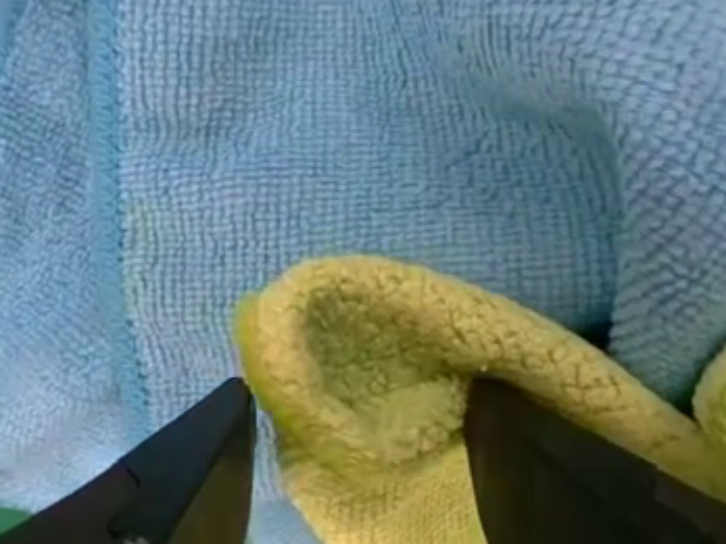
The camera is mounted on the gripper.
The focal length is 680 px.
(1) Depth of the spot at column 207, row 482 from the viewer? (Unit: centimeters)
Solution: 7.0 cm
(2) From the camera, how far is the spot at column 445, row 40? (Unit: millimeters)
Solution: 107 mm
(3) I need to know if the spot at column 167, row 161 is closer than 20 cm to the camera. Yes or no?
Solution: Yes
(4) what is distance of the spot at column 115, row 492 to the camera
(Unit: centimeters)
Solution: 6.4 cm
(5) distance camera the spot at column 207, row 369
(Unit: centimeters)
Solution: 12.8 cm
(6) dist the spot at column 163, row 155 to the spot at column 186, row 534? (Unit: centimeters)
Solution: 7.5 cm
